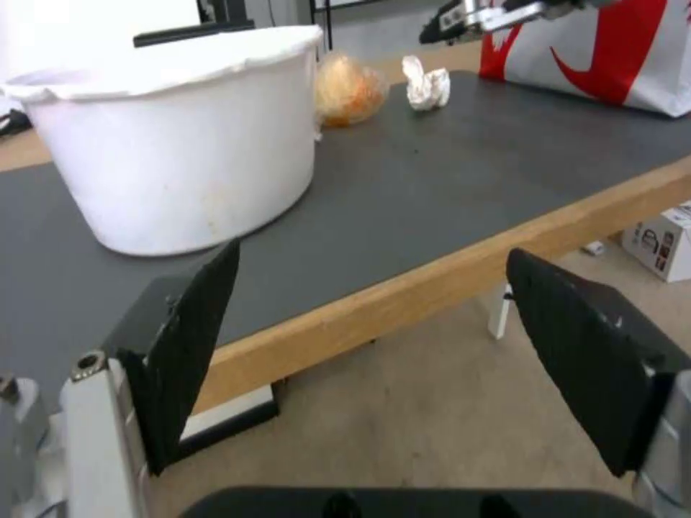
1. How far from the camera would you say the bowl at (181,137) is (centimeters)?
around 18.4 cm
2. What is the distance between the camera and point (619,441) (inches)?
around 2.9 in
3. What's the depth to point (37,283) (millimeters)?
around 214 mm
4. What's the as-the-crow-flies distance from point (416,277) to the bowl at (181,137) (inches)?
around 5.4 in
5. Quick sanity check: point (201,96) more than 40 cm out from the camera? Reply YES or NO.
NO
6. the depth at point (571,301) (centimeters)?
around 8.8 cm
